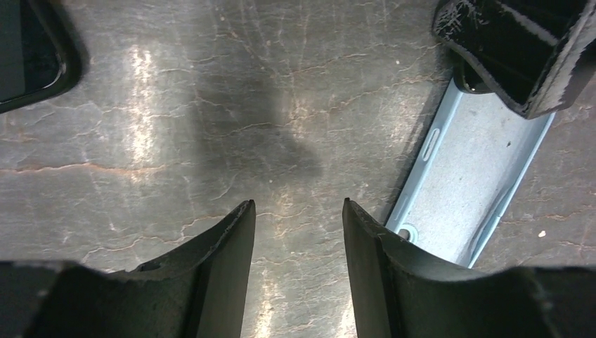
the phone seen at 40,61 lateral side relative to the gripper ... left
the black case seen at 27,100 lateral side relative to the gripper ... left
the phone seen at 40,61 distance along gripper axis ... 0.022 metres
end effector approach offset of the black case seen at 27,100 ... 0.013 metres
